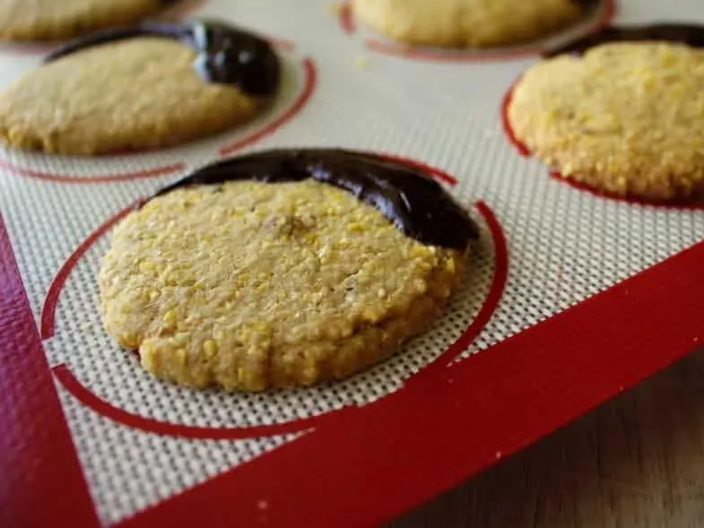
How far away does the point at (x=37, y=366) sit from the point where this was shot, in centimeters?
19.0
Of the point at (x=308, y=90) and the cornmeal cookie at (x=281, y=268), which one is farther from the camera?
point at (x=308, y=90)
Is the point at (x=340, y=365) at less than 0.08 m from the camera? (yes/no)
no
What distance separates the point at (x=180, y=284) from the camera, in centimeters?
19.9
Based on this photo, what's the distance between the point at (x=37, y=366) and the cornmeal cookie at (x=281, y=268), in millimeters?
38
